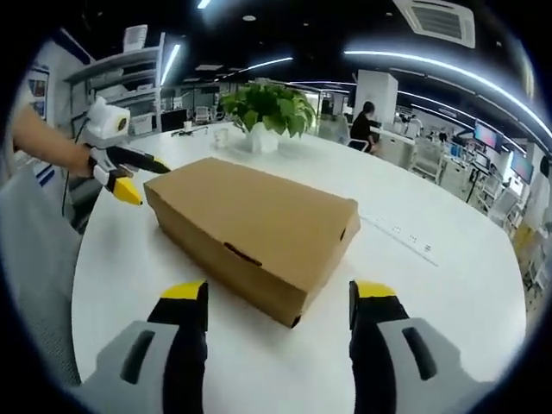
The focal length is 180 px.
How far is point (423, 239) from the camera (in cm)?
29.2
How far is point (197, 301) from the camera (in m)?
0.079
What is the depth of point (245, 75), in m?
5.554
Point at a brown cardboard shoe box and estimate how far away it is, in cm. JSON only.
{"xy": [271, 236], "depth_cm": 16.1}
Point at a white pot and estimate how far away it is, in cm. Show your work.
Pixel: (263, 141)
Edge pixels: (246, 138), (278, 138)
Size in the image = 278 - 246 = 32 px
True size ≈ 13.1 cm
Distance = focal length · true size / size in the image = 180 · 13.1 / 32 = 73.7 cm
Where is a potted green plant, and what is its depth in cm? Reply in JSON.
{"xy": [265, 109], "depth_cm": 57.8}
